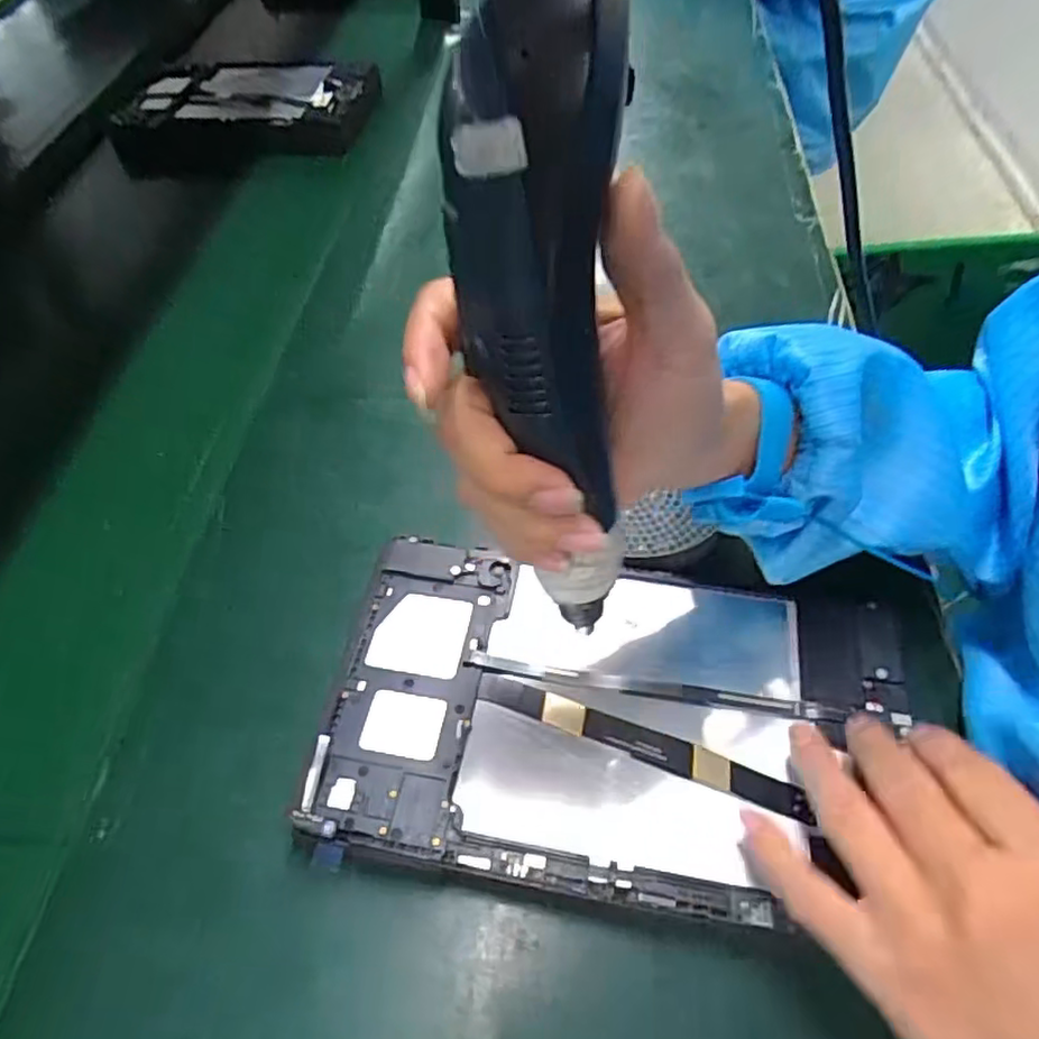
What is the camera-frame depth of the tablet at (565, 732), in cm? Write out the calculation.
Opposite edges: (358, 631), (912, 724)
Actual span across the line of sight: about 24.4 cm
Span in pixels = sqrt((912 - 358)^2 + (724 - 631)^2) = 562 px
Focal length: about 730 px
Depth = focal length * actual span / span in pixels = 730 * 24.4 / 562 = 31.7 cm
